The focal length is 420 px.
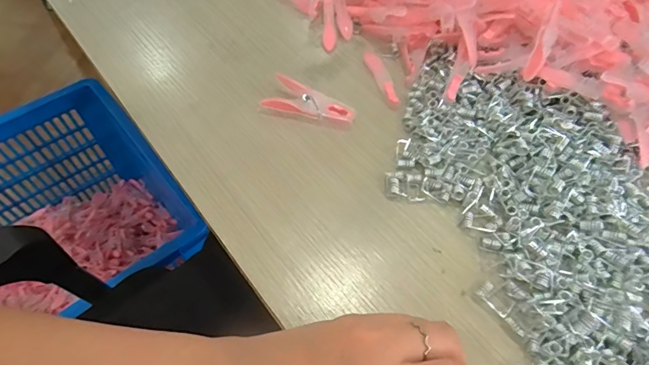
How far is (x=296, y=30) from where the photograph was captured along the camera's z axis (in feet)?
1.41

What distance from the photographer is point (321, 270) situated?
0.28 meters

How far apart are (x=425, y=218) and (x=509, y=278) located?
0.07 metres

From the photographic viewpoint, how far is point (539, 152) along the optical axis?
0.32 meters

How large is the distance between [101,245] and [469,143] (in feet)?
2.79

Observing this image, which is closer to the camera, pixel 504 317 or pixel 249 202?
pixel 504 317

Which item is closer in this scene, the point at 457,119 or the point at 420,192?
the point at 420,192

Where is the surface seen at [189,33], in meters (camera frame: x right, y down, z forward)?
(-0.137, -0.151, 0.425)

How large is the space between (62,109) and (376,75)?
750 millimetres

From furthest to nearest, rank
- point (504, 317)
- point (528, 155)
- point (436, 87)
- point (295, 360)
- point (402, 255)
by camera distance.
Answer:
point (436, 87)
point (528, 155)
point (402, 255)
point (504, 317)
point (295, 360)

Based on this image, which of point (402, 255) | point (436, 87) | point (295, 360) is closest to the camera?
point (295, 360)

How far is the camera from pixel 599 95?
1.123 feet

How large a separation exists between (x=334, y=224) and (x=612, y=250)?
0.19m

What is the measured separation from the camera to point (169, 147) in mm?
334

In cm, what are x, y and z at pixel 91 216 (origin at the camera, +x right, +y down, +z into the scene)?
(-52.1, 7.7, 93.9)

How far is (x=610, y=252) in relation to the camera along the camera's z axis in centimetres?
28.5

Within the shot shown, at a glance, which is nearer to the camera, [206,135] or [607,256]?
[607,256]

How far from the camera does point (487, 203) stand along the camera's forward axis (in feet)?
1.01

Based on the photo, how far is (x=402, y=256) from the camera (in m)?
0.29

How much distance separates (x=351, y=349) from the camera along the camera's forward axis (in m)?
0.18

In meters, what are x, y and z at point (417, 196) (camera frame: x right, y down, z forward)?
(0.070, 0.011, 0.317)

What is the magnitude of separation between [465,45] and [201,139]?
242 mm
